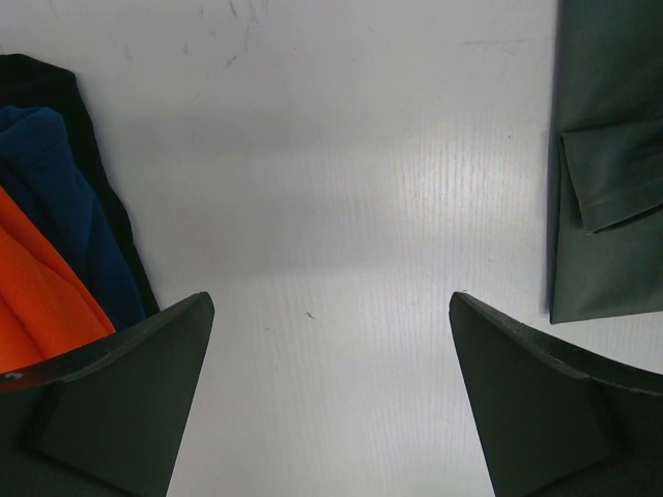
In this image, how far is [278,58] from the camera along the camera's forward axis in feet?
0.81

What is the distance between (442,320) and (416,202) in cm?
8.9

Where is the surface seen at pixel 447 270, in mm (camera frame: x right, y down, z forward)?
(78, 11, 283)

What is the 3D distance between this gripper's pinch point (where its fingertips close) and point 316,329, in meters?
0.15

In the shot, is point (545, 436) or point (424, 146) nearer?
point (545, 436)

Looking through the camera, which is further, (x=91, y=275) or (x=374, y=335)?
(x=374, y=335)

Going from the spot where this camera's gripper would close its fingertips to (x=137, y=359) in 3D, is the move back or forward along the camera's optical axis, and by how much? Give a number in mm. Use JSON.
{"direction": "back", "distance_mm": 55}

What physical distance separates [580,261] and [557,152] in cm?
7.5

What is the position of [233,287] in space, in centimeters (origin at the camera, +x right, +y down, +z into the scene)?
(-7.1, 2.3, 28.8)

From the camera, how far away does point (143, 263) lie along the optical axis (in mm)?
283

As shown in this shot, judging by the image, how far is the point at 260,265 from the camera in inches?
11.14

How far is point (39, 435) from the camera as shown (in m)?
0.06

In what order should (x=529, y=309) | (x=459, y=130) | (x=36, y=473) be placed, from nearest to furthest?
(x=36, y=473), (x=459, y=130), (x=529, y=309)

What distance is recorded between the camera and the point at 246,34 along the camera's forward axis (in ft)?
0.80

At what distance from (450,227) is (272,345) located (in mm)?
152

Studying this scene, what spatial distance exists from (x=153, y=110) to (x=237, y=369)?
0.19 m

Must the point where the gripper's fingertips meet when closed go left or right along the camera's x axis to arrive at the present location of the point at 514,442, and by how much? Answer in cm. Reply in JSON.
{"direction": "right", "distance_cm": 4.5}

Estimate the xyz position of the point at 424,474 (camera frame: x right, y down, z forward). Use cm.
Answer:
(7.4, 18.2, 33.3)

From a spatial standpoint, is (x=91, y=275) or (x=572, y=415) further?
(x=91, y=275)

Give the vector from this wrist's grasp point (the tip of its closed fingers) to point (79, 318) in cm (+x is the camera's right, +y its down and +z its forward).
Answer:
(-12.4, 1.4, 5.0)

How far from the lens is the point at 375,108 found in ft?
0.83

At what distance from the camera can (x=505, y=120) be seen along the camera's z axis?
0.26m

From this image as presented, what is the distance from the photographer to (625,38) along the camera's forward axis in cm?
23.8

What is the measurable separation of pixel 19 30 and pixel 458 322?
0.983 feet

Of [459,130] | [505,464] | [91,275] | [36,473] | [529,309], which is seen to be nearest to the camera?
[36,473]

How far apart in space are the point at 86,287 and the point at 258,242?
105mm

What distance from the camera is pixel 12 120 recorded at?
0.667 feet
